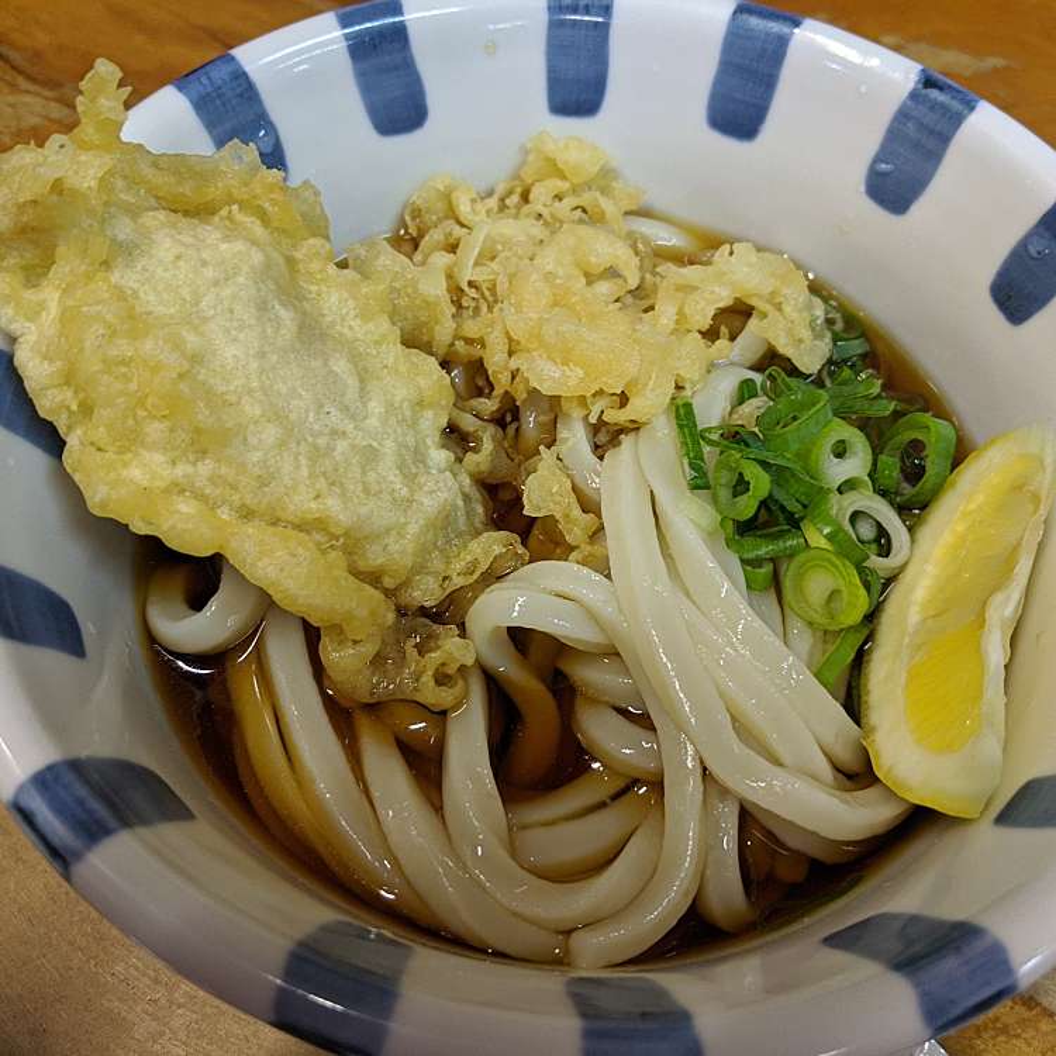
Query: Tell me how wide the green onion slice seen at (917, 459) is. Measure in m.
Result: 0.017 m
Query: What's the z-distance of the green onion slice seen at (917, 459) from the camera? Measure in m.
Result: 0.283 m
